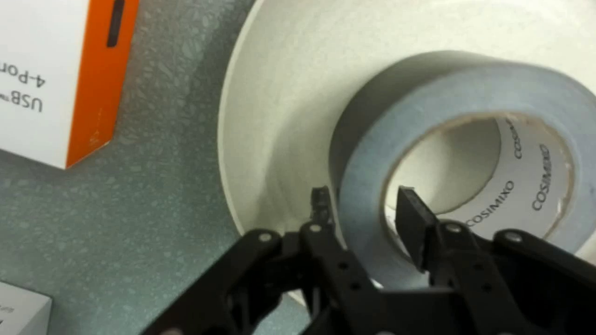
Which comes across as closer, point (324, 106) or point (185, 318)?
point (185, 318)

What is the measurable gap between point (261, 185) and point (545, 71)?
0.437 ft

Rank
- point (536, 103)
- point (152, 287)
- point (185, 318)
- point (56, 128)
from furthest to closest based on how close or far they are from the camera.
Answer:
point (152, 287) > point (56, 128) > point (536, 103) > point (185, 318)

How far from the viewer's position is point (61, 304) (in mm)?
251

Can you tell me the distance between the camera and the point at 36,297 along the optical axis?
24.3 centimetres

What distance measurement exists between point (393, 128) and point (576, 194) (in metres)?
0.087

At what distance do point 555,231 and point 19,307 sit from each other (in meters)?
0.323

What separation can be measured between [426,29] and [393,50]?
0.018 meters

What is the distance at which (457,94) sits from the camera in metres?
0.127

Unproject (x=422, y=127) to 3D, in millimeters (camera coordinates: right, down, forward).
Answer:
(48, -16, 132)

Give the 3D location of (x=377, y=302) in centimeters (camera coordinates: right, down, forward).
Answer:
(1.9, 3.2, 8.1)

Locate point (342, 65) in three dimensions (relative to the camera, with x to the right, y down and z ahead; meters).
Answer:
(0.022, -0.054, 0.177)

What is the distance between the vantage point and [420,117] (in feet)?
0.428

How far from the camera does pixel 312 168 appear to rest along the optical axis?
0.198m

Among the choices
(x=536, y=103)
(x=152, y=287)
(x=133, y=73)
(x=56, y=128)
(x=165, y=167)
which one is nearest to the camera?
(x=536, y=103)

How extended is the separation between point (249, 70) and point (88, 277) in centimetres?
19.5

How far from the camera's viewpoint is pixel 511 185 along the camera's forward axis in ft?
0.589

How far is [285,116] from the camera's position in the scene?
0.180 m

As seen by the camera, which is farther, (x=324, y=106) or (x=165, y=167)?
(x=165, y=167)

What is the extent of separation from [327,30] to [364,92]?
0.116 ft

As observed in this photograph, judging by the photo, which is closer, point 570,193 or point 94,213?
point 570,193

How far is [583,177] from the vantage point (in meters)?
0.141

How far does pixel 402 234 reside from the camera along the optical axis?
164 millimetres
